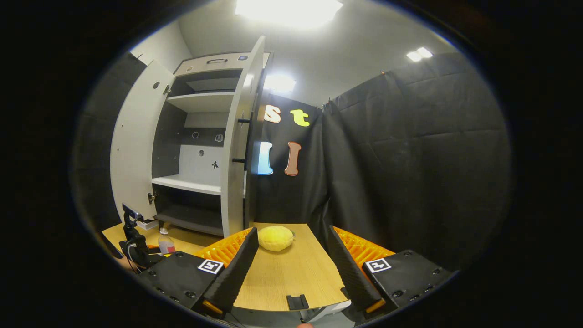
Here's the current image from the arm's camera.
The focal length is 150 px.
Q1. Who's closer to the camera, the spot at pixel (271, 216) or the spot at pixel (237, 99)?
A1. The spot at pixel (237, 99), it seems.

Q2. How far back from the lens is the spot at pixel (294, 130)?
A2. Roughly 1197 millimeters from the viewpoint.

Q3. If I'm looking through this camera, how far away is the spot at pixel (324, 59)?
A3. The camera is 1346 millimeters from the spot at pixel (324, 59).

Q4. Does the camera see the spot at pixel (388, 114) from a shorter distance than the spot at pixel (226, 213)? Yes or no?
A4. No

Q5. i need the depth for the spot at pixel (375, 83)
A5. Depth: 739 millimeters.

